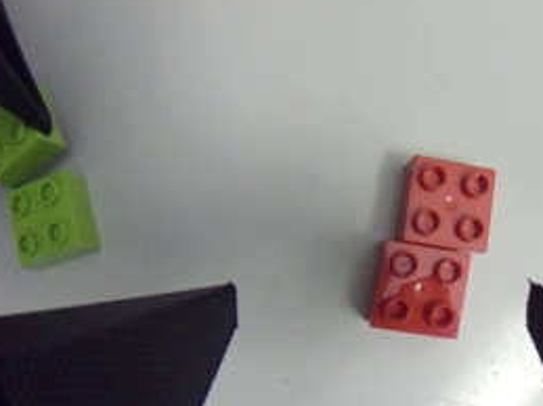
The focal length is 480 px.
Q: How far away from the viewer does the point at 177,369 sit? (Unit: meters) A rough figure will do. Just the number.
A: 0.09
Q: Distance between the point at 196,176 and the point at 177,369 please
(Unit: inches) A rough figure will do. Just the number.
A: 4
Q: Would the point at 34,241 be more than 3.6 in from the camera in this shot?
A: Yes.
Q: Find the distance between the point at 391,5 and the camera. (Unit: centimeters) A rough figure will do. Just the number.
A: 19
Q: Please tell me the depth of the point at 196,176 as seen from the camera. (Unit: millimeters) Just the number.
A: 190
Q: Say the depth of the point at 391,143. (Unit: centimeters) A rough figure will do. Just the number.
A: 18
